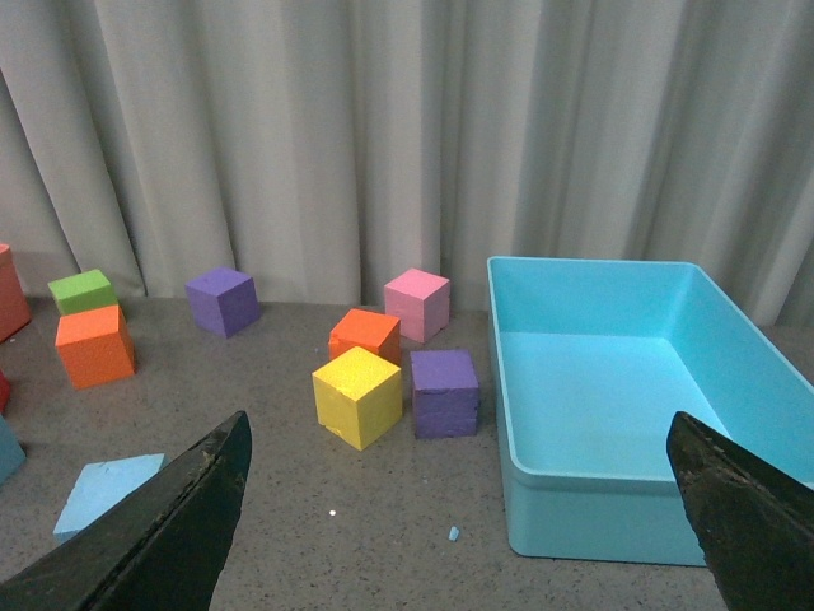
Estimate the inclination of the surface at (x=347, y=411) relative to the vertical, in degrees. 1 deg.
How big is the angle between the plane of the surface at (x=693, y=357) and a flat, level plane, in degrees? 84 deg.
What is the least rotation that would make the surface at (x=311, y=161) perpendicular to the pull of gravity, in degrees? 87 deg.
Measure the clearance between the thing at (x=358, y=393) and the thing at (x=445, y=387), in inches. 0.4 inches.
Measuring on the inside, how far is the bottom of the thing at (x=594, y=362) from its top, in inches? 3.8 inches.
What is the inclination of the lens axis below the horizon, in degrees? 30 deg.
